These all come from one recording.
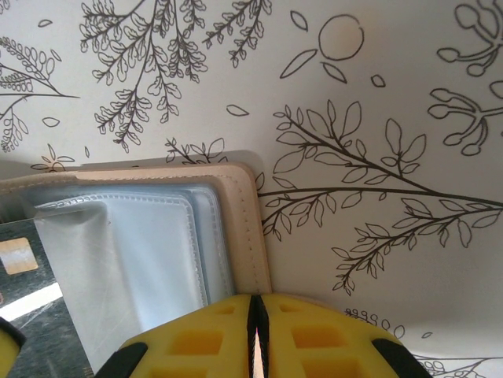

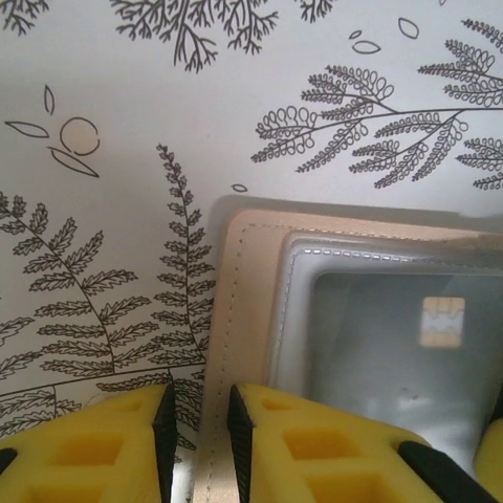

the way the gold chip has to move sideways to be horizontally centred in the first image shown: right.
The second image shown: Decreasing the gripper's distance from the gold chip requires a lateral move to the right.
